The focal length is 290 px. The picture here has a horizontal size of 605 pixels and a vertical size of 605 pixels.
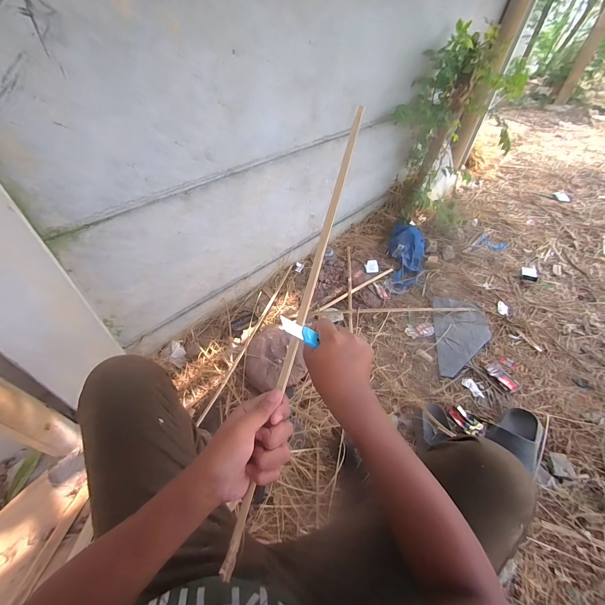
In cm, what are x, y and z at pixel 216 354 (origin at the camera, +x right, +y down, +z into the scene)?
(-30.6, 18.5, 102.7)

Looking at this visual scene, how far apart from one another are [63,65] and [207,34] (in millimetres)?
296

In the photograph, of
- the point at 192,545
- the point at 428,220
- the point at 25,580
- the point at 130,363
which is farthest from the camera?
the point at 428,220

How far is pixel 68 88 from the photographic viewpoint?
520 mm

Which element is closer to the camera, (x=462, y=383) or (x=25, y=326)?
(x=25, y=326)

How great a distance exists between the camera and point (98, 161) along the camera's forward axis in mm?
610

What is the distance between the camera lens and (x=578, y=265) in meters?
1.360

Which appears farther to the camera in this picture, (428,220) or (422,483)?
(428,220)

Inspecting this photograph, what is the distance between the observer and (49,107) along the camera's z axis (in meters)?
0.517

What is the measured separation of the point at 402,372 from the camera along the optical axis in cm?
100.6

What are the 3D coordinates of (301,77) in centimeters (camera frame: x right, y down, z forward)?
(-0.3, -65.3, 83.6)

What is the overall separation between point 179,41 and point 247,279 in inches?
28.92

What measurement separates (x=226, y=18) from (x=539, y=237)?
5.532 ft

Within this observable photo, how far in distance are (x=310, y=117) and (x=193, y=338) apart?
2.839 feet

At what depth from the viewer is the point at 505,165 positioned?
6.709 feet

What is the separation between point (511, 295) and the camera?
4.074 ft

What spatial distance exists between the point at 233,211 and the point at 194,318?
1.364 ft

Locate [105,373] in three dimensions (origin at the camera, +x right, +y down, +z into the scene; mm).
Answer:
(-319, 115, 466)

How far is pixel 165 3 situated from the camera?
1.773 feet

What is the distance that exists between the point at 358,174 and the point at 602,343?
1159 mm

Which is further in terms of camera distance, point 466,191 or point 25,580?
point 466,191

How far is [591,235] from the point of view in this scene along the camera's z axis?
1504 mm

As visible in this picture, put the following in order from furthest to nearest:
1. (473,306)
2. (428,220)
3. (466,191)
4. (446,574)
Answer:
(466,191)
(428,220)
(473,306)
(446,574)
